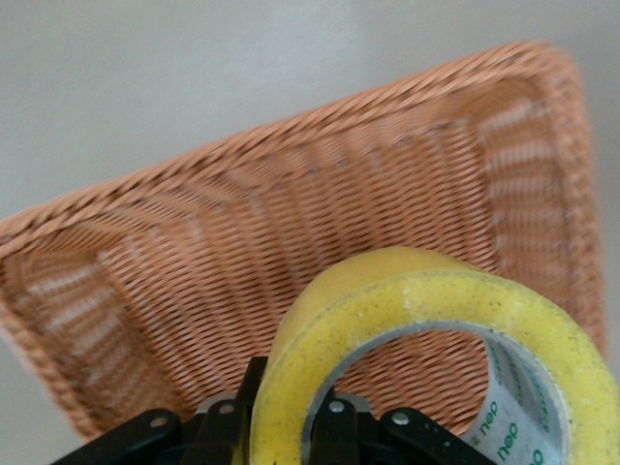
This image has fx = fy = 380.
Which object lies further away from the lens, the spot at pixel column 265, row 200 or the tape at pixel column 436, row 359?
The tape at pixel column 436, row 359.
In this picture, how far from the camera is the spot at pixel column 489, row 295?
10.1 cm.
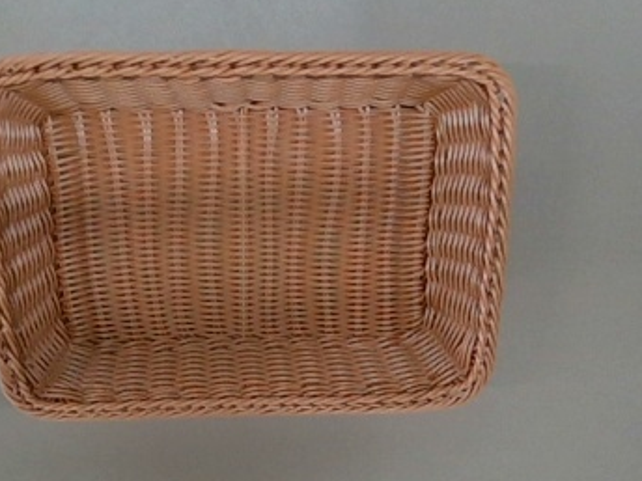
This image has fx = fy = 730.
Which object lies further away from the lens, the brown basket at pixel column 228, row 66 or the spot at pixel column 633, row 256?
The spot at pixel column 633, row 256.
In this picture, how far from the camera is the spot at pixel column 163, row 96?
46.6 cm.
